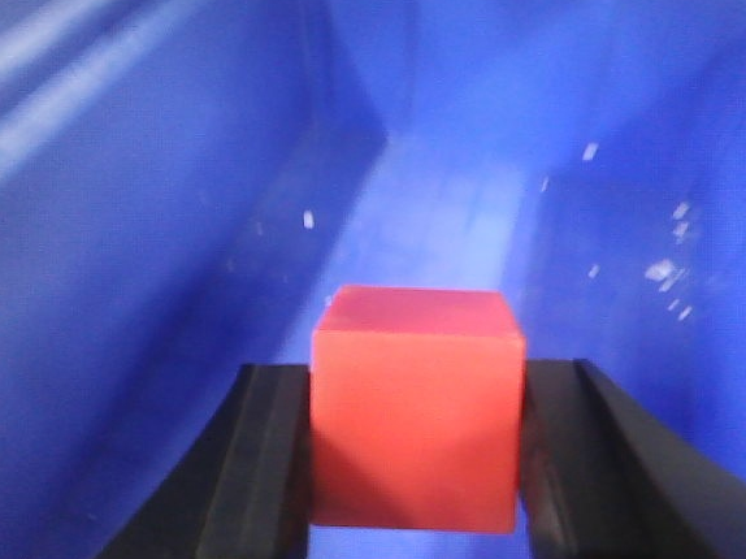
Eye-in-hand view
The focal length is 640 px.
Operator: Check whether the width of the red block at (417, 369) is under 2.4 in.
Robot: yep
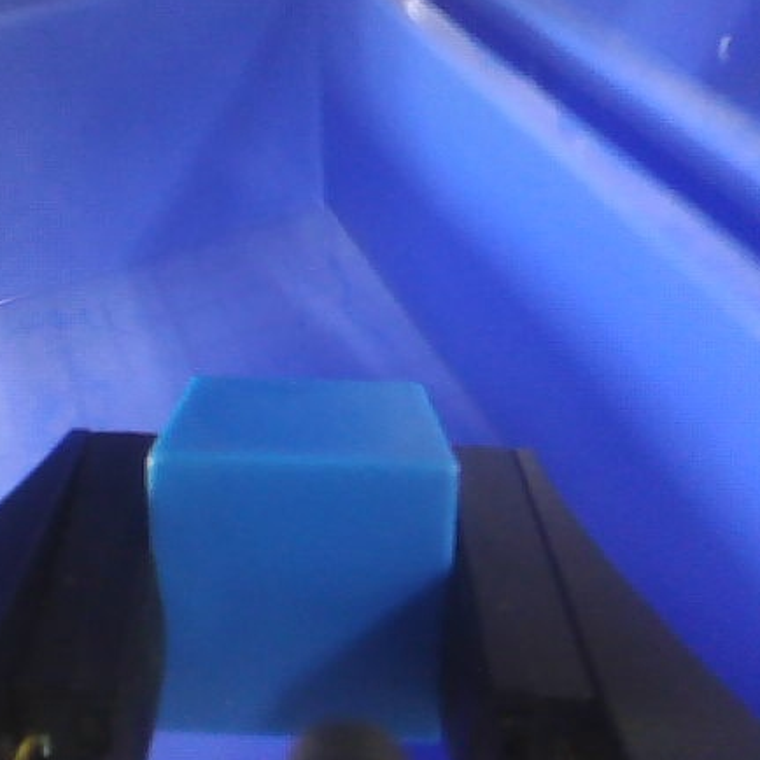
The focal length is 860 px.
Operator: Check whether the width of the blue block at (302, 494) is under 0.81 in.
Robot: nope
